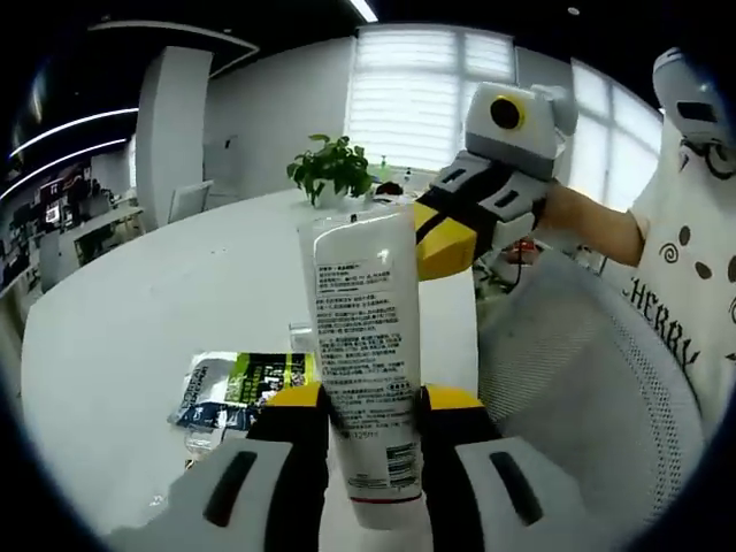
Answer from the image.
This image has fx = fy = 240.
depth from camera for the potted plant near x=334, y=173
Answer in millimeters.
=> 911 mm
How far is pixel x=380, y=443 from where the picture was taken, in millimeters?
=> 91 mm
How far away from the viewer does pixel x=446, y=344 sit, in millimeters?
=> 312 mm
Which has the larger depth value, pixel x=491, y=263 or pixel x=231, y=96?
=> Pixel x=231, y=96
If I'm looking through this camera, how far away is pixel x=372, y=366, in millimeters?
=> 100 mm
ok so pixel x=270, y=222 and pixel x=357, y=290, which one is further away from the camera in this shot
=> Pixel x=270, y=222
